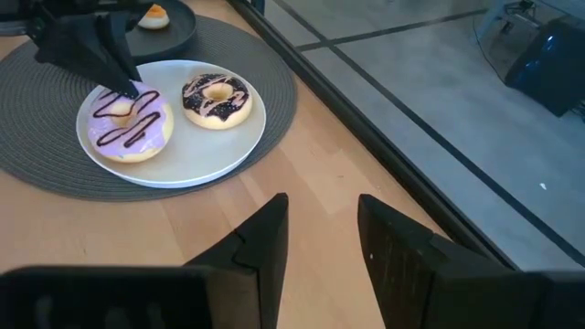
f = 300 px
Relative to the camera, the spot at pixel <372, 125> sits at a depth of 0.37 metres.
Seen from the camera, of the spot at pixel <537, 92> and the spot at pixel <452, 156> the further one is the spot at pixel <537, 92>.
Taking depth into account, the spot at pixel <537, 92> and the spot at pixel <456, 129> are 0.93 metres apart.
Relative to the camera, the spot at pixel <16, 228> sits at a depth of 0.25 metres.
The distance from the camera to the spot at pixel <366, 105> is 1.91 metres.
The range from the camera to the spot at pixel <456, 129> is 1.90 metres.
